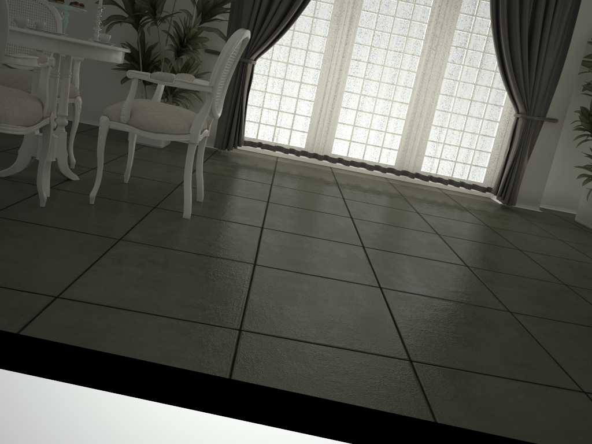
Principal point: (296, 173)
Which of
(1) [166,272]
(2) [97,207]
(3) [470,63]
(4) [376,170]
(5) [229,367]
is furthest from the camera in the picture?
(4) [376,170]

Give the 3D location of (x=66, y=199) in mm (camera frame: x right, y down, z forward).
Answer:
(-1217, 135, 2703)

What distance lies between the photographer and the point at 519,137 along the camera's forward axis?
493cm

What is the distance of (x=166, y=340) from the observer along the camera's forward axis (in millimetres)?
1560

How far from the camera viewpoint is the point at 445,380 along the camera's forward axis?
1.65 m

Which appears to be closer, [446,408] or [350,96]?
[446,408]

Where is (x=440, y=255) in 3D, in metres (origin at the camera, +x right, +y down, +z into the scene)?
(0.86, 0.49, 3.05)

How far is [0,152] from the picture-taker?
339 cm

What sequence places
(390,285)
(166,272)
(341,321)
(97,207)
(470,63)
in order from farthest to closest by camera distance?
1. (470,63)
2. (97,207)
3. (390,285)
4. (166,272)
5. (341,321)

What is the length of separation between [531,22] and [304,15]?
2.19 metres

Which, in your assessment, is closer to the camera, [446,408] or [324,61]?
[446,408]

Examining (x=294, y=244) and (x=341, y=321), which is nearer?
(x=341, y=321)

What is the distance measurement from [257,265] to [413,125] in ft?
10.9

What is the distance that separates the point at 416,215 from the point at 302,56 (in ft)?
6.72

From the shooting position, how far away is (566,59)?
5121 millimetres

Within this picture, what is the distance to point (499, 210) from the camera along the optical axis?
4.96m

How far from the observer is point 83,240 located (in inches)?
86.5

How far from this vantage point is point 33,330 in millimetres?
1471

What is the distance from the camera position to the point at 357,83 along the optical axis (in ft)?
16.9

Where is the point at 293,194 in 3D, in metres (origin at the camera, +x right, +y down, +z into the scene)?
(-0.02, 0.16, 3.88)

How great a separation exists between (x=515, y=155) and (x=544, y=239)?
112 cm

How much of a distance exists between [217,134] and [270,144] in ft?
1.79

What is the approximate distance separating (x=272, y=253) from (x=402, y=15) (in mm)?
3331
